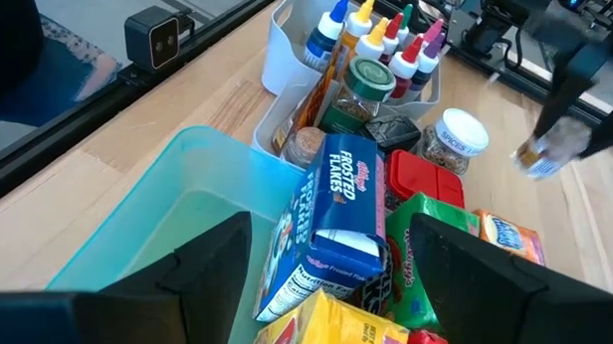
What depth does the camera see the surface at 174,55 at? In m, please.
Around 0.342 m.

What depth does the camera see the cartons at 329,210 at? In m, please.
Around 0.147 m.

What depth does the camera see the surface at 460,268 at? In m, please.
Around 0.078 m.

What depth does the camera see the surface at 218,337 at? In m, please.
Around 0.077 m.

